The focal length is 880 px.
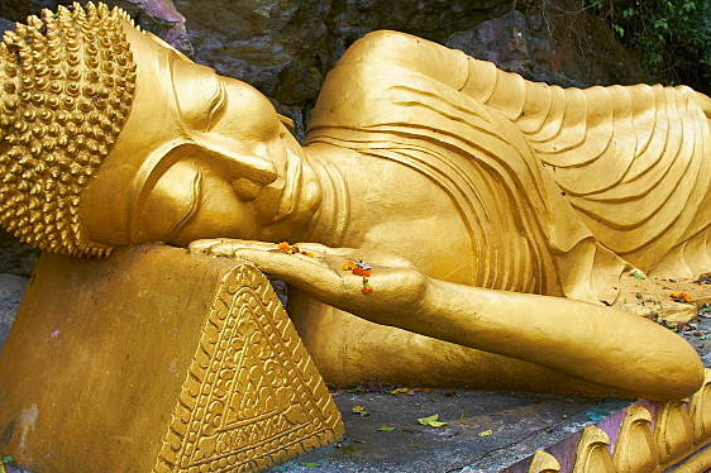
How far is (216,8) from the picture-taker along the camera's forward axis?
378 centimetres

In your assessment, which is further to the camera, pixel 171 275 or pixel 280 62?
pixel 280 62

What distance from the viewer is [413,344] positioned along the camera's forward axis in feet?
7.08

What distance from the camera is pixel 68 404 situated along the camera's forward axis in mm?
1750

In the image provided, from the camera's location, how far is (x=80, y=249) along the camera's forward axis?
6.10 ft

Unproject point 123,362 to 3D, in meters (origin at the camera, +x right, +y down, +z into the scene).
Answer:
(-0.44, 0.24, 1.70)

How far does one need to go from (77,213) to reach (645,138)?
2030mm

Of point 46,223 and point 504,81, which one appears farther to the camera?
point 504,81

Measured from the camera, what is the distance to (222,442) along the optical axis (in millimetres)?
1603

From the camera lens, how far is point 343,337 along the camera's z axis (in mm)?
2213

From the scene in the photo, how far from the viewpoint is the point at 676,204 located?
9.86 feet

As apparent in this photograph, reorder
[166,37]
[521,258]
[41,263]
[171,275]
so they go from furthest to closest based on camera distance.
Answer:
1. [166,37]
2. [521,258]
3. [41,263]
4. [171,275]

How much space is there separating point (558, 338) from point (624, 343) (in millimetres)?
149

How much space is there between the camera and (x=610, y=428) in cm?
187

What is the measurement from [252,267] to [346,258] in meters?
0.23

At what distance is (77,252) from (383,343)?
758 millimetres

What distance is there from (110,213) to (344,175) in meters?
0.68

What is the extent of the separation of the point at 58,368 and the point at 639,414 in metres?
1.23

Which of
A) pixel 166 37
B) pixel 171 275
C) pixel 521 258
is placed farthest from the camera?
pixel 166 37

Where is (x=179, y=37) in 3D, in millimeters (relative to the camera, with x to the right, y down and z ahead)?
(-702, -794, 3516)

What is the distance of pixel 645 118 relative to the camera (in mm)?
3122

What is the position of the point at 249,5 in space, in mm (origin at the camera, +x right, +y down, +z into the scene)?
(-459, -1005, 3832)

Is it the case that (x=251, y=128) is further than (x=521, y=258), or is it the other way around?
(x=521, y=258)
